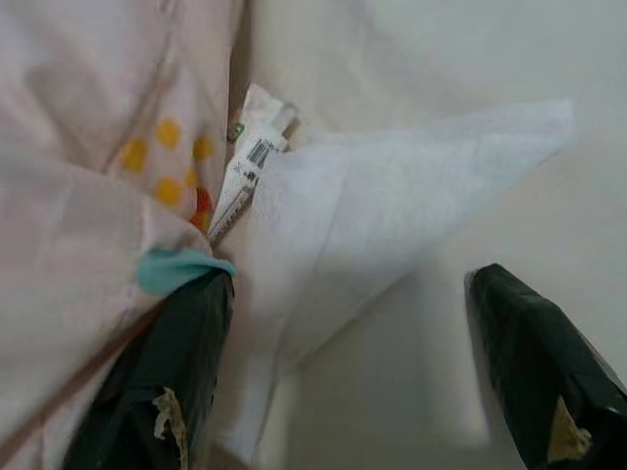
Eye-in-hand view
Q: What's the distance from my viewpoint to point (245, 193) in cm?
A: 11.5
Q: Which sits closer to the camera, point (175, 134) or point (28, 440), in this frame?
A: point (28, 440)
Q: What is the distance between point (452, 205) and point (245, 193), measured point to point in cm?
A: 5.7
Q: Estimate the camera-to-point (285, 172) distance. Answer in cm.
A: 11.3
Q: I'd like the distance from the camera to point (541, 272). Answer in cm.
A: 10.0
